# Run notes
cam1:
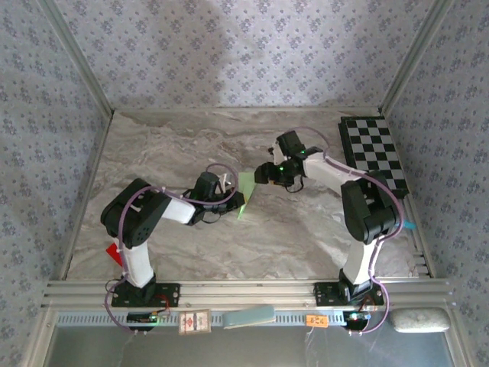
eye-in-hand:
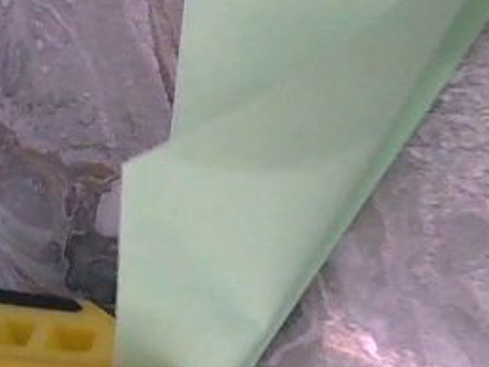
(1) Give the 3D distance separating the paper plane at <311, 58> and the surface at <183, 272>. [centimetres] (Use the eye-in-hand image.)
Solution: 5.4 cm
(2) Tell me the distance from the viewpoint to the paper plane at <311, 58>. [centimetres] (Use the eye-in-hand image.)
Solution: 15.7 cm
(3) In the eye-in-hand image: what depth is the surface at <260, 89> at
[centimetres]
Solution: 16.7 cm
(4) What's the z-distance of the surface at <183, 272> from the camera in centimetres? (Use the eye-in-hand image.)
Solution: 16.7 cm
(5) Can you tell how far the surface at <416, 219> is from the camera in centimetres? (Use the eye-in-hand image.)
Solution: 15.0 cm
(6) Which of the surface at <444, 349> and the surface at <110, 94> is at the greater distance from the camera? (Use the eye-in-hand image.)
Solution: The surface at <110, 94>
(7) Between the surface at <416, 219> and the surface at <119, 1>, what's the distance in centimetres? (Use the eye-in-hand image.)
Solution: 9.5 cm
